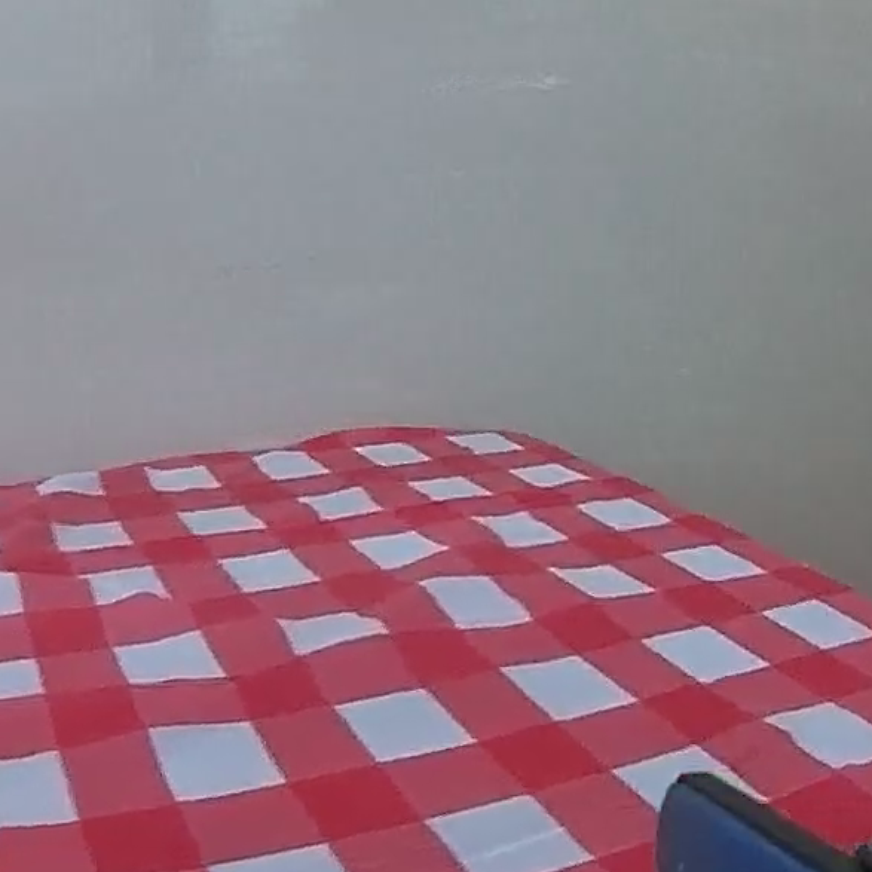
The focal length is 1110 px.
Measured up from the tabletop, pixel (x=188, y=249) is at 10.4 cm.
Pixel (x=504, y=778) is 0.0 cm above the tabletop.
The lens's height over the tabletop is 16.2 cm.
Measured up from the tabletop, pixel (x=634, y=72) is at 20.6 cm.
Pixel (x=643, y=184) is 13.8 cm above the tabletop.
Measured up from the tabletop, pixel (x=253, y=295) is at 7.8 cm.
